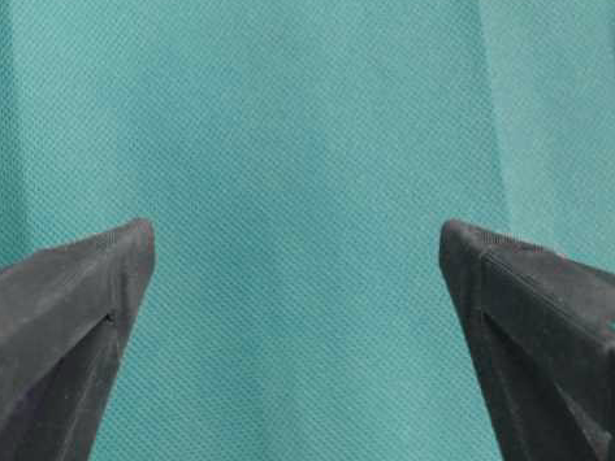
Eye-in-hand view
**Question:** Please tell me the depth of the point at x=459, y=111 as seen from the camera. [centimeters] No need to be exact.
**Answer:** 22 cm

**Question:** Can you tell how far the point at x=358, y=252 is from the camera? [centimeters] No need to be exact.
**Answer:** 21 cm

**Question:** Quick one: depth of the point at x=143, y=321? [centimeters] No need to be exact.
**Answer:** 21 cm

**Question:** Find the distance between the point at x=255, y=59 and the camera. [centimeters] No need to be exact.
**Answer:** 22 cm

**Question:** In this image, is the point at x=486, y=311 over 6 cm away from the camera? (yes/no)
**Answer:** yes

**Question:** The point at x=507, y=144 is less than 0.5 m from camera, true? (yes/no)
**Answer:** yes

